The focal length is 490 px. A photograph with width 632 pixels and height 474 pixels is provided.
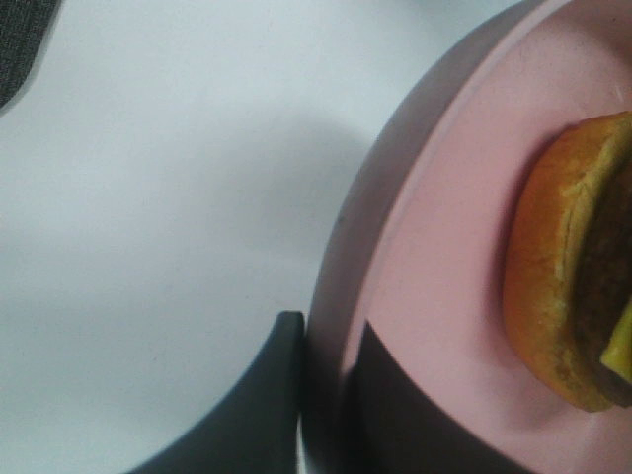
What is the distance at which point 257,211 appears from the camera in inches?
11.23

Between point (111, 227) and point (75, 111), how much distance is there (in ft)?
0.184

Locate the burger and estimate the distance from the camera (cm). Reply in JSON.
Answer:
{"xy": [563, 287], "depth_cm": 14.4}

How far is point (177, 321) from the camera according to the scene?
10.75 inches

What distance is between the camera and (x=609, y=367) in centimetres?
14.1

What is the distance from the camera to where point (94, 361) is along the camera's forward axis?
0.825 feet

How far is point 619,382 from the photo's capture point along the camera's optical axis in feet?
0.472

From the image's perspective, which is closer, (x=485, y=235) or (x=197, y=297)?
(x=485, y=235)

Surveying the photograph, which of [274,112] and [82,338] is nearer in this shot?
[82,338]

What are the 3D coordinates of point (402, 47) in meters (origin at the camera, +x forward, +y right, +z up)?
(0.319, 0.055, 0.110)

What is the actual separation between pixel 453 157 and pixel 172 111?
6.15 inches

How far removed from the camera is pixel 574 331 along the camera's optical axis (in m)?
0.147

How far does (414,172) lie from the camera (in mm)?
90

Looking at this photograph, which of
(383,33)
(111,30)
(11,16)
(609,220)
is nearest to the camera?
(609,220)

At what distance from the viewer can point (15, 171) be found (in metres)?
0.212

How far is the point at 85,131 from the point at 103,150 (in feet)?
0.036

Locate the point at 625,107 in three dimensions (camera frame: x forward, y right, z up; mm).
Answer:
(169, 105, 38)

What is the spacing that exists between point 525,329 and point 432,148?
0.296 ft
